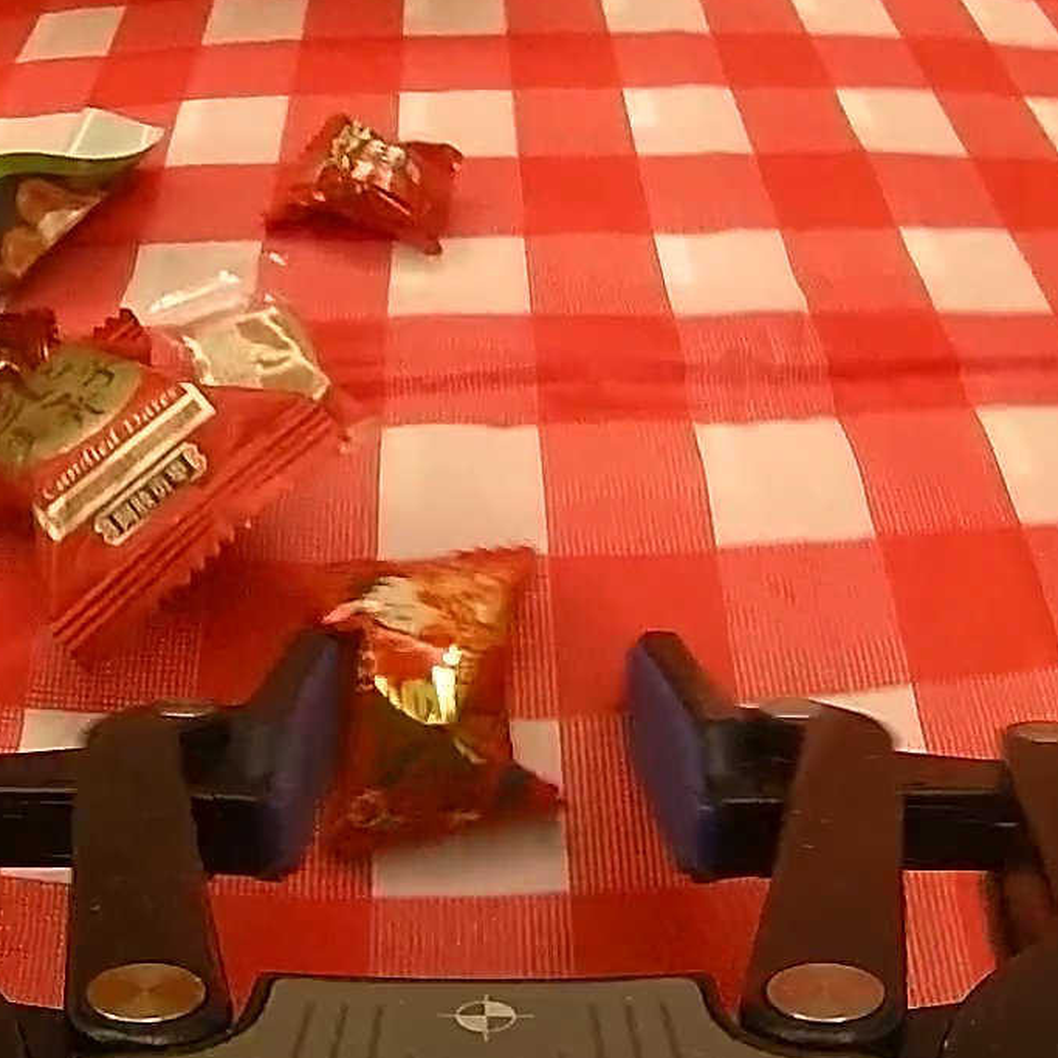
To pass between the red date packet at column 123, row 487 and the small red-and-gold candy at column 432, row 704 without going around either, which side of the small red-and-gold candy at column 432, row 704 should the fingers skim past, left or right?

left

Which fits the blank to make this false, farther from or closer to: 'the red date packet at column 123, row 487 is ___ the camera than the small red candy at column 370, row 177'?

farther from

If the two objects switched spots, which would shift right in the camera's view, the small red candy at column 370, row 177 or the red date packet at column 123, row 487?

the red date packet

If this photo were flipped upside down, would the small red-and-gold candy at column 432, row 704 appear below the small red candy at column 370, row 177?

no

